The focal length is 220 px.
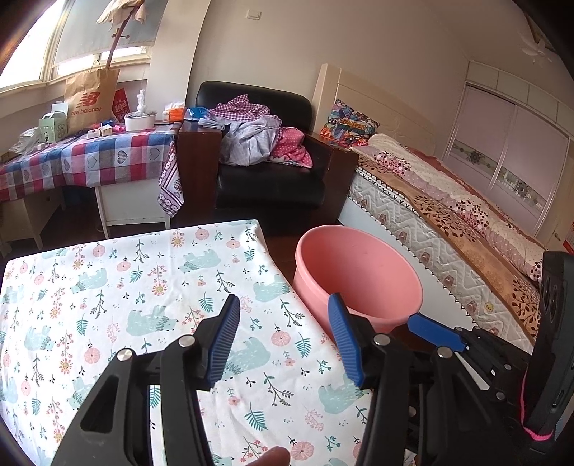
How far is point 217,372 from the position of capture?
73 millimetres

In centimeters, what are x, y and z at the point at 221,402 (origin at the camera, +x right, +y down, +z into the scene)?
(-6.3, 15.5, 16.8)

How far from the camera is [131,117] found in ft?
2.386

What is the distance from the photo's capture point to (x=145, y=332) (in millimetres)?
202

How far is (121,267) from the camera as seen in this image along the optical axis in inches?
10.13

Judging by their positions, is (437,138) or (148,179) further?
(437,138)

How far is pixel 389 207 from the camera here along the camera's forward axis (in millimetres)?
989

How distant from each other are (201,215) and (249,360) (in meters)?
0.853

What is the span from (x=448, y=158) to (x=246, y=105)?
2.888 meters

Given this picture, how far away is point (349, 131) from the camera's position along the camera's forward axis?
4.613 feet

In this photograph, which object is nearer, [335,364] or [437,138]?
[335,364]

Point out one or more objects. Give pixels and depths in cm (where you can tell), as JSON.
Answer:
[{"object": "bed", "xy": [448, 214], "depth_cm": 82.5}, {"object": "paper bag", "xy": [91, 101]}, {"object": "pink bucket", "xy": [355, 276], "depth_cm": 45.7}, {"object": "floral cloth", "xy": [125, 287], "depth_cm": 23.7}]

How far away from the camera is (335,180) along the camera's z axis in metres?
1.138

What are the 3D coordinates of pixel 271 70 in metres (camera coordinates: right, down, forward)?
(-0.104, -1.240, 1.218)

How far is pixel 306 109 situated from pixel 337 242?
4.388 ft

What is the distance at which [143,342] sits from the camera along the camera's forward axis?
0.631 ft

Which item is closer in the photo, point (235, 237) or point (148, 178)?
point (235, 237)

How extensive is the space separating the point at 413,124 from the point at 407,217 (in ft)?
5.396
